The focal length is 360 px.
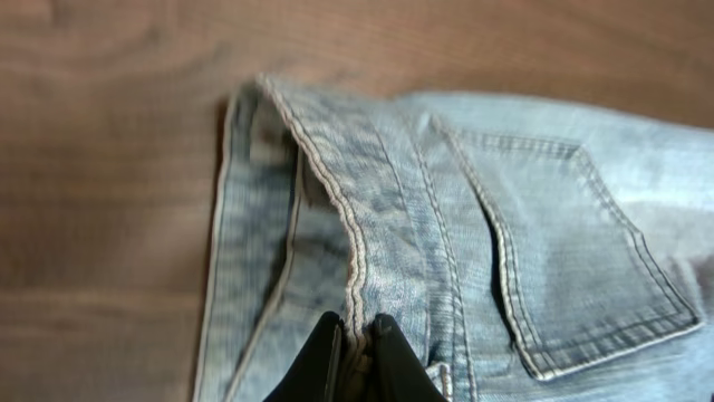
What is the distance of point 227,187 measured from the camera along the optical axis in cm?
18.1

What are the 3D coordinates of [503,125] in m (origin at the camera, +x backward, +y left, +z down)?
(-0.253, -0.102, -0.054)

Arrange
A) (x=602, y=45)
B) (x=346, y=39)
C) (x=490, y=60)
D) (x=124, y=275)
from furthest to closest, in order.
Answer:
(x=602, y=45), (x=490, y=60), (x=346, y=39), (x=124, y=275)

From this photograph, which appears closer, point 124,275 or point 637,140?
point 124,275

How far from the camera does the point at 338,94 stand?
20.2 cm

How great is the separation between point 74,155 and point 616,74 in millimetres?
386

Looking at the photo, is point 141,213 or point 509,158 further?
point 509,158

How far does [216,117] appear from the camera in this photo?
17.9cm

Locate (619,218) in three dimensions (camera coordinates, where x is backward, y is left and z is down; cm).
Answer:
(-29.5, -21.5, 1.3)

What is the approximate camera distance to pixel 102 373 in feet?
0.54

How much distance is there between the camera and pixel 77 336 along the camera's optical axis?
6.25 inches

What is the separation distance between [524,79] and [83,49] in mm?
265

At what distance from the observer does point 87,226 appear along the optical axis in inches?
6.26

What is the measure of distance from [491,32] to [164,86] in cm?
20.9

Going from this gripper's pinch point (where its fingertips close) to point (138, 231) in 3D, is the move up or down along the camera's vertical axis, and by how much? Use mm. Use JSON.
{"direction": "up", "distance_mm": 20}

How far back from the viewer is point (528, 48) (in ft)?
0.86

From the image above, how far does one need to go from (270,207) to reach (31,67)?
11.4cm

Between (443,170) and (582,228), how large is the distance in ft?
0.46

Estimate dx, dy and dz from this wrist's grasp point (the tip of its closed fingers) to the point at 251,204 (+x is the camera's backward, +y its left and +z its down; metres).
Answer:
(-0.089, 0.053, -0.032)

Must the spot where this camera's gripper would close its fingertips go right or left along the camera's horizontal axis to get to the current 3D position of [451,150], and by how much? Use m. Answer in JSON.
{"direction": "right", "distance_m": 0.061}

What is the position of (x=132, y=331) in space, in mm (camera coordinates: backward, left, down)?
(-167, 105, 60)

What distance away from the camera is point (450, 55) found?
0.772 ft

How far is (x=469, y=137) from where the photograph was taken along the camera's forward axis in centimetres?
24.2

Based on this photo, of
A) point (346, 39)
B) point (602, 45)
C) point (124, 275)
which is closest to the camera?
point (124, 275)

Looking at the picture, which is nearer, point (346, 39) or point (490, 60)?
point (346, 39)

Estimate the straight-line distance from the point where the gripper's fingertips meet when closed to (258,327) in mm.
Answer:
106

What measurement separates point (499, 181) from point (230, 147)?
0.17 m
